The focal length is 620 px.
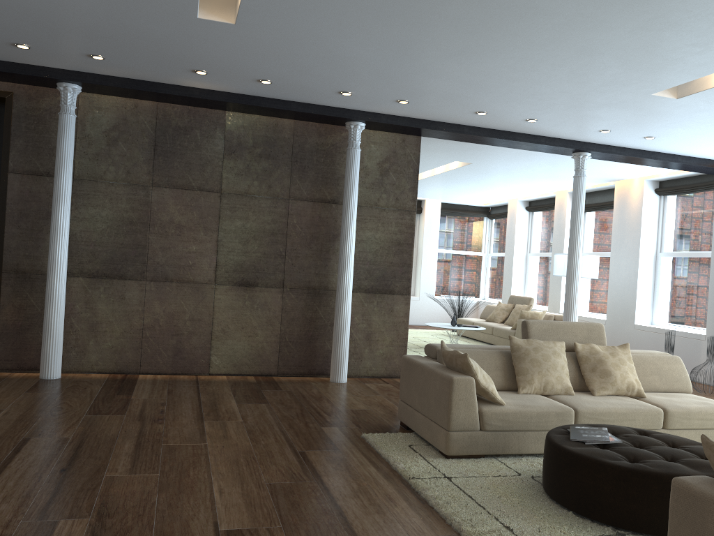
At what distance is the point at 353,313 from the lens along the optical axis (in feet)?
23.6

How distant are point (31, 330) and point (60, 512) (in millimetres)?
3788

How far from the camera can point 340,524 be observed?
311cm

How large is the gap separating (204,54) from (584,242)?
8824 millimetres

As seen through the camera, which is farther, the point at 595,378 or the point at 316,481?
the point at 595,378

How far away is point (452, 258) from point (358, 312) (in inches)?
331

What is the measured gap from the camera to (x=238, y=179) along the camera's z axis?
682 centimetres

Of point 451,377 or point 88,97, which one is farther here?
point 88,97

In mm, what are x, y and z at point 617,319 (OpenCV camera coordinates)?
(4342, 854, 10309)

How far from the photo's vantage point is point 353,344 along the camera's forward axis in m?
7.22

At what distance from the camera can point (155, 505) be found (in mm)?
3184

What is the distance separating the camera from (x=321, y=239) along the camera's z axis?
709 cm

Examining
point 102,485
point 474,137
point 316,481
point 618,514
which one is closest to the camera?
point 618,514

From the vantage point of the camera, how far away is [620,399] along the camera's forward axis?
4878 millimetres

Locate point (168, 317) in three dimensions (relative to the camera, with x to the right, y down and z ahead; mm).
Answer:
(-2026, 536, 6642)

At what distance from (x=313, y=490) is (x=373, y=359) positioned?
12.4ft

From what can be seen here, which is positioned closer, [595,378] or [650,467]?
[650,467]

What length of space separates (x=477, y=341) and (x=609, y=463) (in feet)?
28.5

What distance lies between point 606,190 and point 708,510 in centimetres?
992

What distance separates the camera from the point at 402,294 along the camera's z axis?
290 inches

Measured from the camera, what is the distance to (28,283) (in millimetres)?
6262

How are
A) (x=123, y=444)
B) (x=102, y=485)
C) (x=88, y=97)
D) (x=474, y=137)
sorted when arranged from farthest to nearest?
1. (x=474, y=137)
2. (x=88, y=97)
3. (x=123, y=444)
4. (x=102, y=485)

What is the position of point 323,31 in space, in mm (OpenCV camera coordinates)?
(-247, -1730, 4518)
